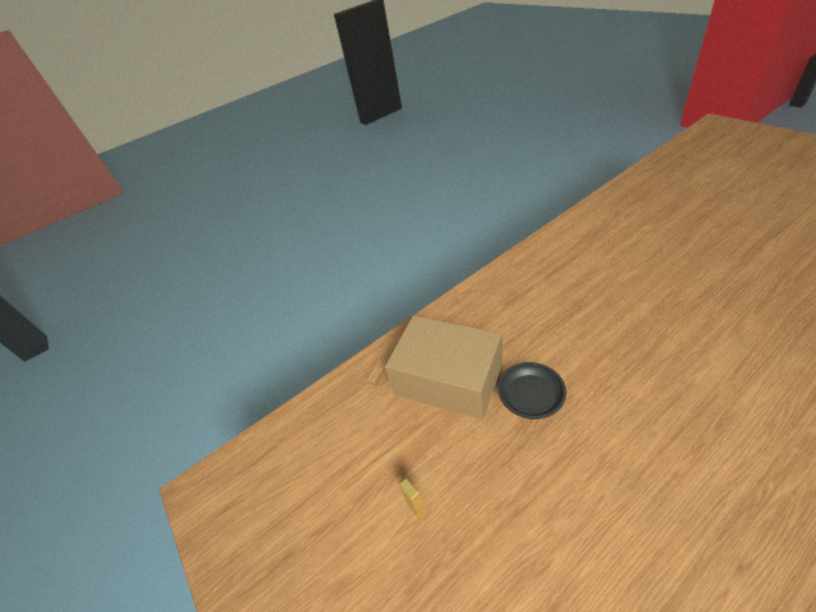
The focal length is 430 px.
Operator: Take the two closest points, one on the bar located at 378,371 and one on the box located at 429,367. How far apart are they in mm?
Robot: 32 millimeters.
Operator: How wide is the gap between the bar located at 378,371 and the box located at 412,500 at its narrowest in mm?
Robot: 190 millimeters.
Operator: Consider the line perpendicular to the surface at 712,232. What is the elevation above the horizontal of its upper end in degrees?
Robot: 90 deg.
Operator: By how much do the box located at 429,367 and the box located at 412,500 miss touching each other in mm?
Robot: 138 millimeters.
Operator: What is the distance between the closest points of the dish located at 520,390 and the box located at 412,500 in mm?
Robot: 179 millimeters.
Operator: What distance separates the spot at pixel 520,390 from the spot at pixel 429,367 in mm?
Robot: 149 millimeters.
